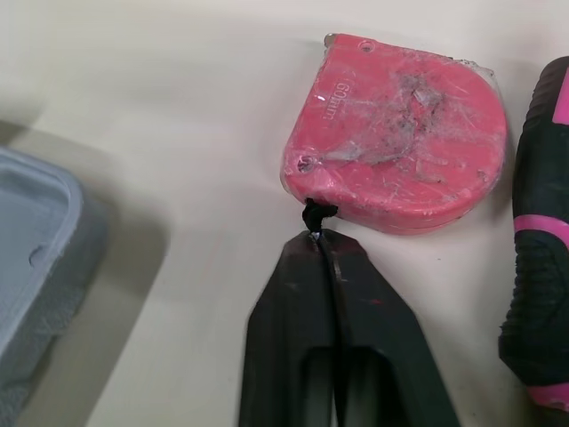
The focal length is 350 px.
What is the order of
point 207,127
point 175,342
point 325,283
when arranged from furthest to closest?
point 207,127
point 175,342
point 325,283

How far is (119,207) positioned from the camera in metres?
0.106

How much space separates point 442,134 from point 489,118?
0.043 ft

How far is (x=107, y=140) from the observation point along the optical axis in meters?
0.117

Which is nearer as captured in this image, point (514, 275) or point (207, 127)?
point (514, 275)

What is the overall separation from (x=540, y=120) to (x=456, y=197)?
3.6 cm

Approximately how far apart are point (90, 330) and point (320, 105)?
0.091 metres

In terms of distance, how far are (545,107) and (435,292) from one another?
61mm

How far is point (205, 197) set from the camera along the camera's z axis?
0.350ft

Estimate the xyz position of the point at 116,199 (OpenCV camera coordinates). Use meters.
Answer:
(-0.052, -0.004, 0.107)

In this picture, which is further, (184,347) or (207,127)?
(207,127)

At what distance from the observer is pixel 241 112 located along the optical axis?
4.59 inches

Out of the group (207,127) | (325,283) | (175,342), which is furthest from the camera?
(207,127)

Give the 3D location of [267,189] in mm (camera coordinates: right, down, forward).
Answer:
(-6, -7, 105)

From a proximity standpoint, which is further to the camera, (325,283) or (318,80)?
(318,80)

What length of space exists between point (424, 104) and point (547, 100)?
34 millimetres

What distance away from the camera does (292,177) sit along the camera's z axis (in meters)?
0.097

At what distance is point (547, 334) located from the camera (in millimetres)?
73

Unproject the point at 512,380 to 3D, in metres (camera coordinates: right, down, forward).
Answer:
(0.055, 0.041, 0.084)

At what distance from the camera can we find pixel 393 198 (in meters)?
0.092

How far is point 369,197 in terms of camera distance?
9.2 centimetres

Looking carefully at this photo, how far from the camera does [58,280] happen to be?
87 millimetres
